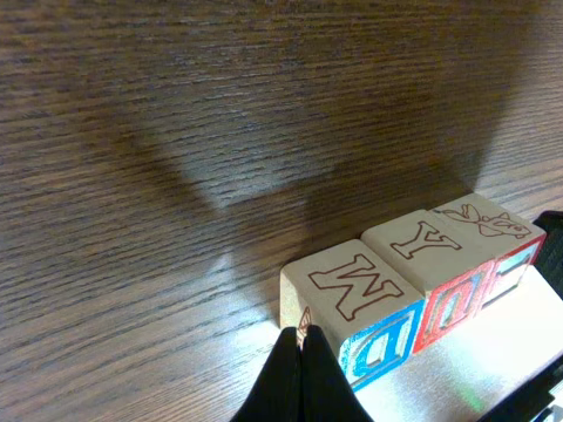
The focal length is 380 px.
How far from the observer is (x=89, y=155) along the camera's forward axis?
2.85 inches

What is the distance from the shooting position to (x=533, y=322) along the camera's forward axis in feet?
1.020

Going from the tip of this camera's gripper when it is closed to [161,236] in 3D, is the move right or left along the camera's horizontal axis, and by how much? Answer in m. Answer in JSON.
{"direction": "left", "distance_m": 0.032}

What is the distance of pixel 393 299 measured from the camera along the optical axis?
10.1cm

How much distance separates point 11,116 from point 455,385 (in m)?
0.316

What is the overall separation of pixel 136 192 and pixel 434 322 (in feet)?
0.300

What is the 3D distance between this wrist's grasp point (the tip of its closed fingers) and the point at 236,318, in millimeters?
28

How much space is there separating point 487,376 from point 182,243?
33.8 centimetres

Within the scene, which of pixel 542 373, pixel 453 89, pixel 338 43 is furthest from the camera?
pixel 542 373

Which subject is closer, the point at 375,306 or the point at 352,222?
the point at 375,306

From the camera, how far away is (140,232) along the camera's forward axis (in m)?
0.085

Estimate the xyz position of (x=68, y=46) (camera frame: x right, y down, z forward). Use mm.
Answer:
(-34, -26, 63)

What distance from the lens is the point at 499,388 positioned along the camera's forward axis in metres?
0.377

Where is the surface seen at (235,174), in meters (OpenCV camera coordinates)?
(-0.011, -0.009, 0.090)

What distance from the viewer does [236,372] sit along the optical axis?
0.424 feet

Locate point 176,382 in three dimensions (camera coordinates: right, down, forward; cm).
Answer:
(-3.2, 5.2, 11.6)

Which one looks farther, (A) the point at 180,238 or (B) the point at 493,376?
(B) the point at 493,376

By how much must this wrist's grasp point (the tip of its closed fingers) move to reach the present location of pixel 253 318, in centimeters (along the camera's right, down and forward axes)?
(-1.3, -0.1, 2.4)

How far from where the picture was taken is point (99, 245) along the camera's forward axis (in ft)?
0.269

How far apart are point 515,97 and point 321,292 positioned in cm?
10.0

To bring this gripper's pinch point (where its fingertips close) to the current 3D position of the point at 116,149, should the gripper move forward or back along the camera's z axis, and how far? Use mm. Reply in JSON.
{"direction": "back", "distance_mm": 21}

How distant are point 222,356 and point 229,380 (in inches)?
0.57

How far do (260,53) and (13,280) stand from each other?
0.219 feet

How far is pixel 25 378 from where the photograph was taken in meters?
0.090

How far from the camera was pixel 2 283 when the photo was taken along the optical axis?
3.01 inches

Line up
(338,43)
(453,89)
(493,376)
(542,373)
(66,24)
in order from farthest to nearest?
(542,373) → (493,376) → (453,89) → (338,43) → (66,24)
